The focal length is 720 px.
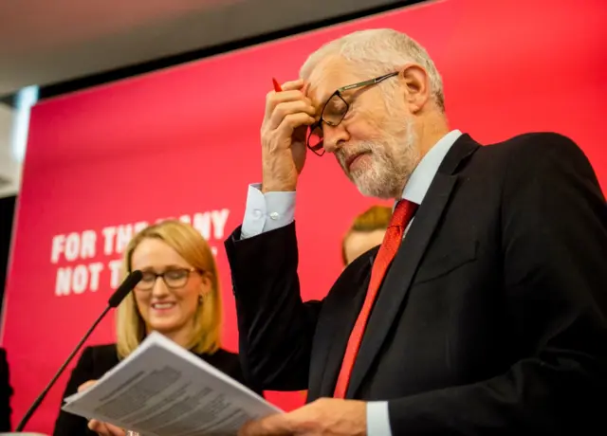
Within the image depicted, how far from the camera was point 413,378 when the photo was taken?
1.00 metres

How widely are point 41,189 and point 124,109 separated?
0.52 m

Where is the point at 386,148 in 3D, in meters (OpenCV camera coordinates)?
(0.15, -0.12, 1.30)

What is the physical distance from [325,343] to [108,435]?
2.17ft

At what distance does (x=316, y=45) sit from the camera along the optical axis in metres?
2.71

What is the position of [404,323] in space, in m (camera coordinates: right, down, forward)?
(0.14, 0.15, 1.04)

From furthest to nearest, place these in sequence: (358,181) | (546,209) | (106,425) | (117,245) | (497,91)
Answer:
(117,245), (497,91), (106,425), (358,181), (546,209)

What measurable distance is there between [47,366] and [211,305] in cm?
100

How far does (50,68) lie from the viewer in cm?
331

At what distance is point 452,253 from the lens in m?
1.05

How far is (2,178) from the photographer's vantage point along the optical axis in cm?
379

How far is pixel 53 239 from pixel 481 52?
1.88 metres

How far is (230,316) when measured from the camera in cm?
259

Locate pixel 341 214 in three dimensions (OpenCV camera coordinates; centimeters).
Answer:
(13, -1, 245)

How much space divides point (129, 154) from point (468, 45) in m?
1.45

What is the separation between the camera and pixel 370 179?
131 centimetres

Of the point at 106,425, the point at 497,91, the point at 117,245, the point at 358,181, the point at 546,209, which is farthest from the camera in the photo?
the point at 117,245

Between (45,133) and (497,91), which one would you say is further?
(45,133)

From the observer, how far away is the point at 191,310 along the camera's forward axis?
224 cm

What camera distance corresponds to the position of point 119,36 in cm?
307

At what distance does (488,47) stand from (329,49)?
1148 mm

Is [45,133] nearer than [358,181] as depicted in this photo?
No

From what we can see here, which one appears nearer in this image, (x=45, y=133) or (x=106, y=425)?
(x=106, y=425)
